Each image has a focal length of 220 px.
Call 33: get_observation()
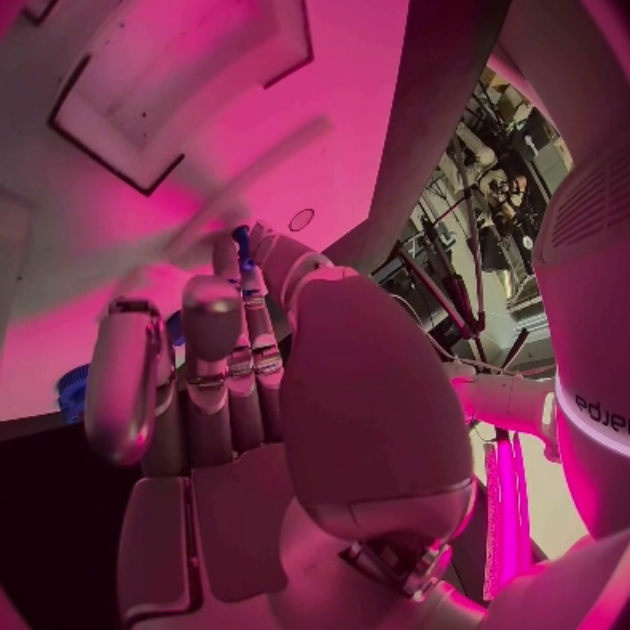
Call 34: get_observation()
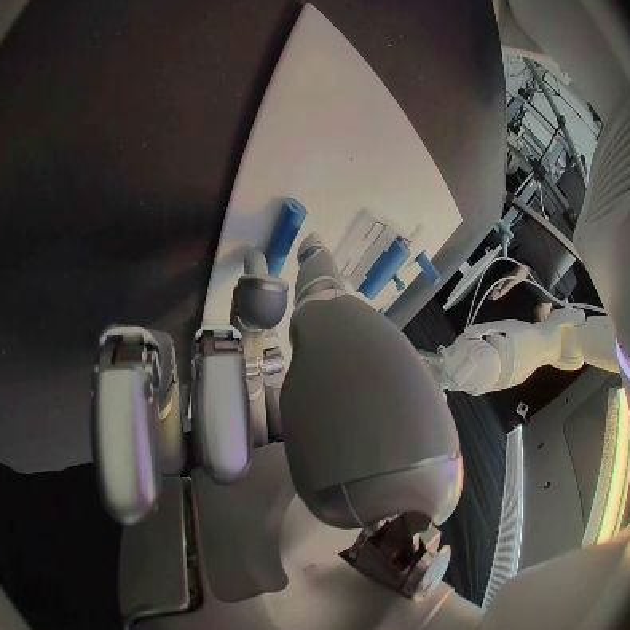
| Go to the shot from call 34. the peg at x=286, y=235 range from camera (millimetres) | 122 |
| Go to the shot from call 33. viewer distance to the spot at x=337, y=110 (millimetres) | 96 |
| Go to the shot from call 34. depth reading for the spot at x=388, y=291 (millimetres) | 335 |
